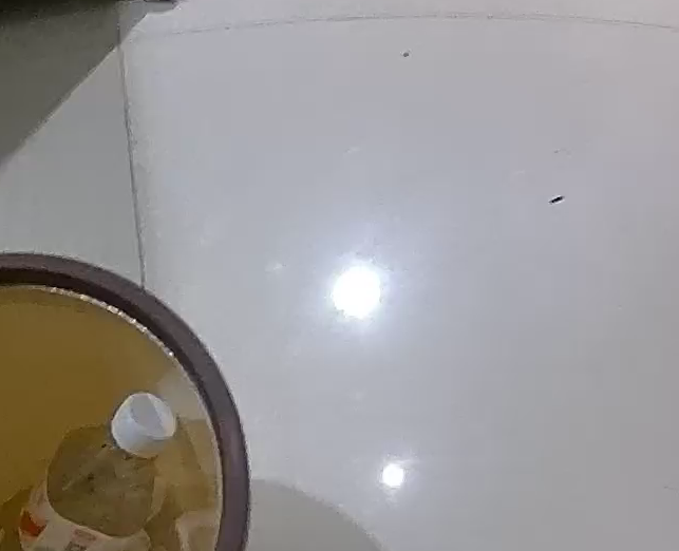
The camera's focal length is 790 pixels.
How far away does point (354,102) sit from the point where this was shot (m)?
Approx. 0.80 m

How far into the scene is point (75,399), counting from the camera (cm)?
Approx. 42 cm

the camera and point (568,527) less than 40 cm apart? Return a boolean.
False

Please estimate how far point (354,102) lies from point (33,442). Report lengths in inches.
Approx. 20 in

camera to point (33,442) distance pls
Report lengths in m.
Approx. 0.44 m

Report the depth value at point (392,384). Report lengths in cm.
Approx. 63 cm

